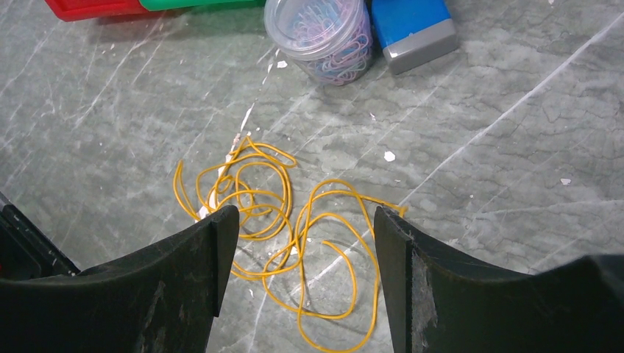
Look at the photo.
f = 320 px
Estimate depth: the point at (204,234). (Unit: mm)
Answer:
107 millimeters.
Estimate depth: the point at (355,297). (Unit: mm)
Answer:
208 millimeters.
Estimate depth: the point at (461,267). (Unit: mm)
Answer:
75 millimeters.
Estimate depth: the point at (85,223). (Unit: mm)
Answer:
313 millimeters.
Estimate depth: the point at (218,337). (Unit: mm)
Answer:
244 millimeters.
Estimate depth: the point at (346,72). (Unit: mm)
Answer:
211 millimeters.
